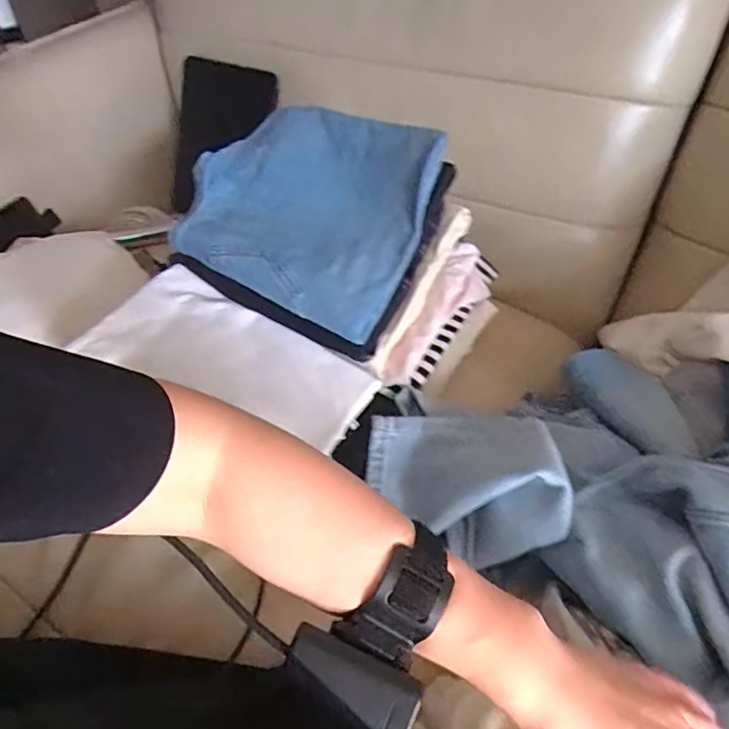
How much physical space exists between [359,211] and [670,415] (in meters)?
0.373

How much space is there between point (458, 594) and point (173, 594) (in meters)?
0.305

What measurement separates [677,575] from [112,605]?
0.454m

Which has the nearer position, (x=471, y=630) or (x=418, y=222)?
(x=471, y=630)

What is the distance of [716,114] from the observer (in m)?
0.618

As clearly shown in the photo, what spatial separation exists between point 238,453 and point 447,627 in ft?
0.446

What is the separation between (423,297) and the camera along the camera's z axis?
0.581 meters

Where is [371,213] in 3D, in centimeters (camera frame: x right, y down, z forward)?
(0.7, -15.1, 54.2)

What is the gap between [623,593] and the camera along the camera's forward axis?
394mm

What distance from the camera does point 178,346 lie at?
518 mm

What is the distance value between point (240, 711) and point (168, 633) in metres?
0.140

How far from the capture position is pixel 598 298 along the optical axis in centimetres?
80.2

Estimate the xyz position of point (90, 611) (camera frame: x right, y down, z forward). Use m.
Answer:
(-0.240, 0.216, 0.477)

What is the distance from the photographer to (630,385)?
565mm

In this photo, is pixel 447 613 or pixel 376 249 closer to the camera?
pixel 447 613

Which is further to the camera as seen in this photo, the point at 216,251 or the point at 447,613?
the point at 216,251

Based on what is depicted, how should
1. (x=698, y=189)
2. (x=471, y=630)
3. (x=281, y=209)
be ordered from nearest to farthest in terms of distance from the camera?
(x=471, y=630) < (x=281, y=209) < (x=698, y=189)

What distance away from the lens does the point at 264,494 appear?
0.273m

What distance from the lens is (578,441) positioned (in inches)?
19.20

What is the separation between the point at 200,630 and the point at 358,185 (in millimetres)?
449

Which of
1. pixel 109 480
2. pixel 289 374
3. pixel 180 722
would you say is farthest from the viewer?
pixel 289 374

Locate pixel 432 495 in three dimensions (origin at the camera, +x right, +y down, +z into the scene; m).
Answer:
(0.058, 0.112, 0.465)

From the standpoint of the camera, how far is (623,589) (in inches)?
15.51
